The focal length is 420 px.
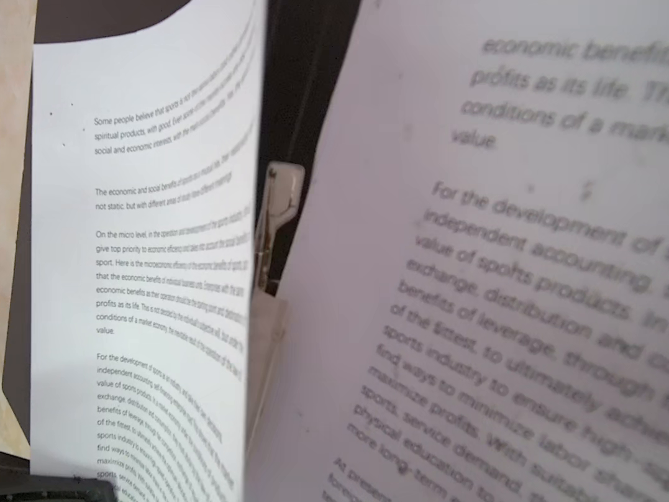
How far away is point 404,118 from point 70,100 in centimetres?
17.1

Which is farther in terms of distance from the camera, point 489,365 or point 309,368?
point 309,368

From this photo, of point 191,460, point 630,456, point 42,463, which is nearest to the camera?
point 630,456

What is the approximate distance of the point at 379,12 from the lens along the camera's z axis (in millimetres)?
119

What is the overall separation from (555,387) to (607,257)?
0.025m

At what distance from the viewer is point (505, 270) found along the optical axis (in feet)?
0.325

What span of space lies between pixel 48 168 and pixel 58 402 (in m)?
0.115

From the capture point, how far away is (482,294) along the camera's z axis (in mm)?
101

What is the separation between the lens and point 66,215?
0.618 ft

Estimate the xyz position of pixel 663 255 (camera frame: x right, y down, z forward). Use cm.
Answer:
(5.4, 0.2, 8.7)

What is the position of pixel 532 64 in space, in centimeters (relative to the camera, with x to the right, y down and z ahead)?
(3.7, -3.4, 10.0)

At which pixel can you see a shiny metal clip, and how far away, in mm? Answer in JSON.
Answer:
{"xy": [279, 222], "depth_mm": 127}

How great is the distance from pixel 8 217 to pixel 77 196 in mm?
186

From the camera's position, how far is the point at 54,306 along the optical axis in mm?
189

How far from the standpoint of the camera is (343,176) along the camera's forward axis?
119mm

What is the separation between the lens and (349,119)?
12.0cm

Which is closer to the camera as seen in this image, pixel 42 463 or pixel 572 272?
pixel 572 272

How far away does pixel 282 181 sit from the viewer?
125 millimetres
